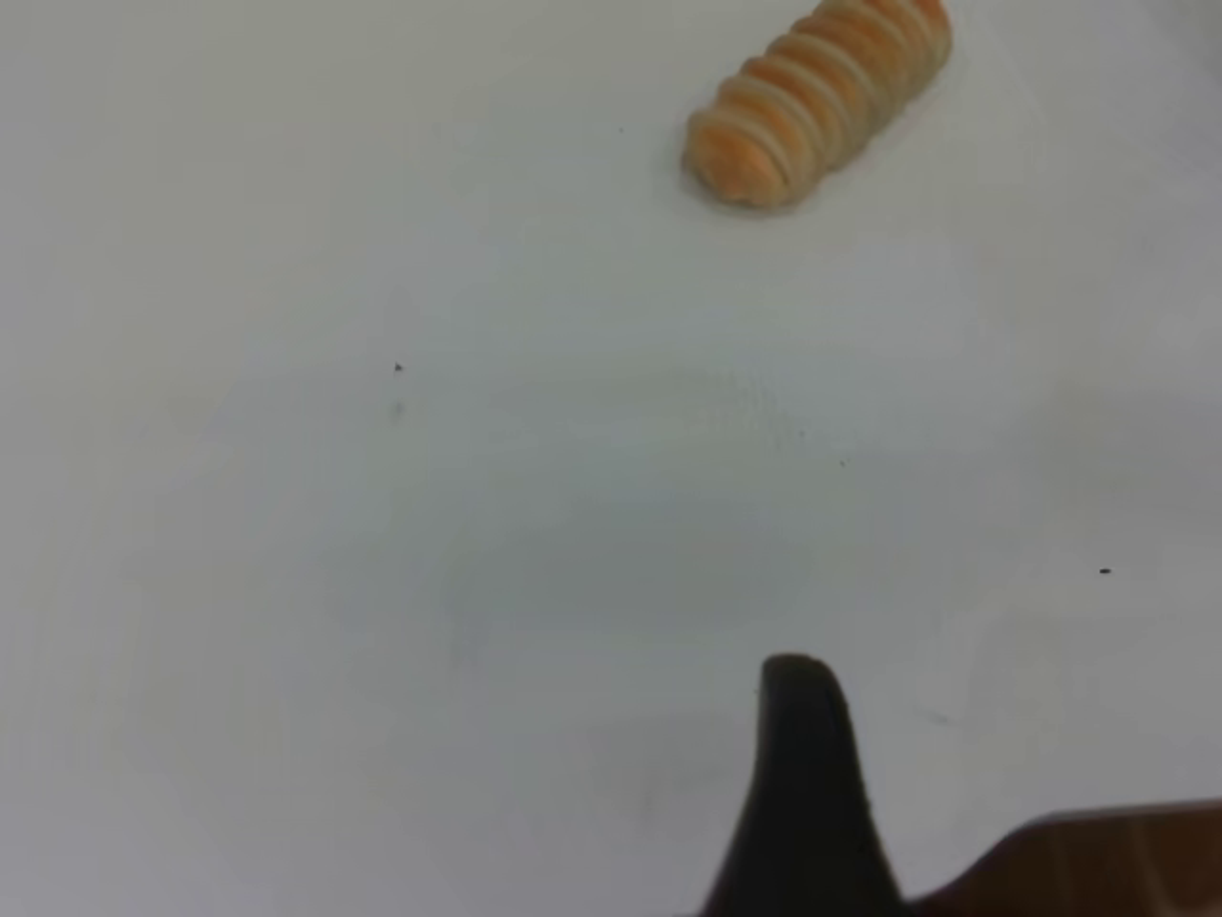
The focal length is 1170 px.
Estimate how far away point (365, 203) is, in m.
0.539
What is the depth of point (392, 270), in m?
0.522
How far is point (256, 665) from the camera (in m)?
0.439
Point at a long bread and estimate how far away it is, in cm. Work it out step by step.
Position in the image: (821, 98)
Opposite edges: (775, 41), (866, 143)
Size in the image = sqrt((866 - 775)^2 + (143 - 41)^2) = 137 px
True size ≈ 6.3 cm
Distance from the camera = focal length * true size / size in the image = 1170 * 6.3 / 137 = 53.8 cm
